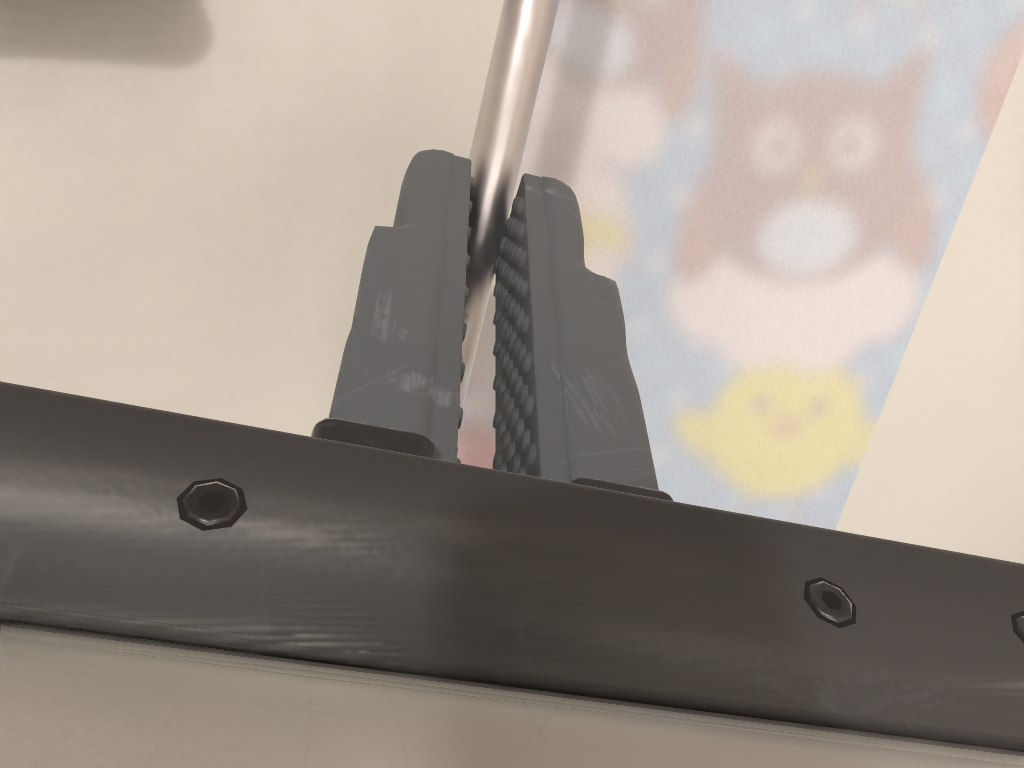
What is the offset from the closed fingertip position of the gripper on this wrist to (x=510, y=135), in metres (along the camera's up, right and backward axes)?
(0.012, 0.005, 0.006)

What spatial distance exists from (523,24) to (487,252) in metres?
0.039

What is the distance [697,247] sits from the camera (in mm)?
216

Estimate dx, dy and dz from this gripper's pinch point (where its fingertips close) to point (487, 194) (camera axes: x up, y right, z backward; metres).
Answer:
(0.002, 0.001, 0.004)

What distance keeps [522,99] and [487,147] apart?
0.010 m

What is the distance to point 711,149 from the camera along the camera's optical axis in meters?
0.209

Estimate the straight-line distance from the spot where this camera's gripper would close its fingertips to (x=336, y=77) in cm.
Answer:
7.1

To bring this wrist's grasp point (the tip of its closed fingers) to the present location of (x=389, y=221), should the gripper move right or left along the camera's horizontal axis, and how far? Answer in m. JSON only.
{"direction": "left", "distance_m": 0.026}

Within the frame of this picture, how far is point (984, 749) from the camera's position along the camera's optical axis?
2.44 inches

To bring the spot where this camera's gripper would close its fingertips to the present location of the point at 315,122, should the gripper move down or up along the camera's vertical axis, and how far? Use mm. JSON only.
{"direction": "up", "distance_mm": 32}

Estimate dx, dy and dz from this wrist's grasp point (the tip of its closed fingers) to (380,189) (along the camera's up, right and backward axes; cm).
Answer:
(1.7, -2.8, -5.3)

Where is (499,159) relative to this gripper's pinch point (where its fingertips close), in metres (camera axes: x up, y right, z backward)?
(0.008, 0.003, 0.005)

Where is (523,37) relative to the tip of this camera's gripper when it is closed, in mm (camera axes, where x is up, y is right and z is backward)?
(28, 7, 11)

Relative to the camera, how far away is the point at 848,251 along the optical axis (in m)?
0.222

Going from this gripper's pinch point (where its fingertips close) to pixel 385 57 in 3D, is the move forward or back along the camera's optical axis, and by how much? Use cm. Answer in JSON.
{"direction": "forward", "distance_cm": 4.4}

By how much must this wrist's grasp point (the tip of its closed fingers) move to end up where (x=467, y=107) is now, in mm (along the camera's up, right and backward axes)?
(36, -6, -49)

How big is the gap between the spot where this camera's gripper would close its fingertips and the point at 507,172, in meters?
0.009

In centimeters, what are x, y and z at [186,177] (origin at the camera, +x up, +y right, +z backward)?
(5.0, -7.9, -19.5)

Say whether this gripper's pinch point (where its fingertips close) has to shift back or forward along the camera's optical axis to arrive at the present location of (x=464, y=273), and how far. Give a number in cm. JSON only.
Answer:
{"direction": "back", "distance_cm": 3.5}
